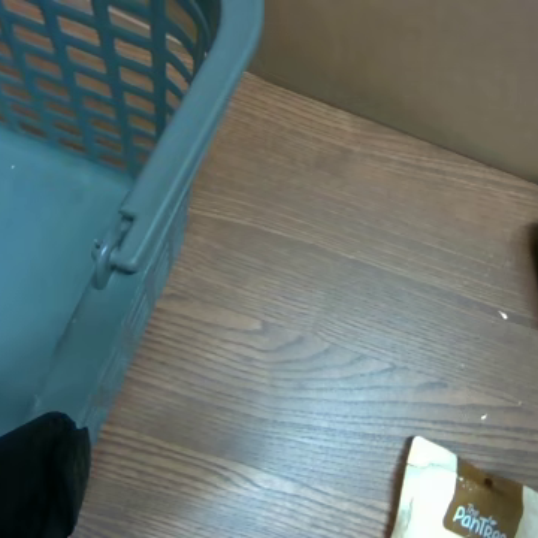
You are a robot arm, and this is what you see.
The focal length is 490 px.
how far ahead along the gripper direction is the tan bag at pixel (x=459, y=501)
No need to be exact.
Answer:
231 millimeters more.
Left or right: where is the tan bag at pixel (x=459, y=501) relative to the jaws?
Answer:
From what I can see, right.
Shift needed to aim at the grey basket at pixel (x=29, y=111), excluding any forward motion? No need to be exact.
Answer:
Roughly 235 millimeters left and 16 millimeters up.
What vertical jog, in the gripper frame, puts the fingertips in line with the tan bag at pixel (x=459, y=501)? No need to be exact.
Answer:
The tan bag at pixel (x=459, y=501) is 309 millimeters down.
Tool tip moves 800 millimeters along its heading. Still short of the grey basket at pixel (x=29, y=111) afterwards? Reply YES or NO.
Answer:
NO
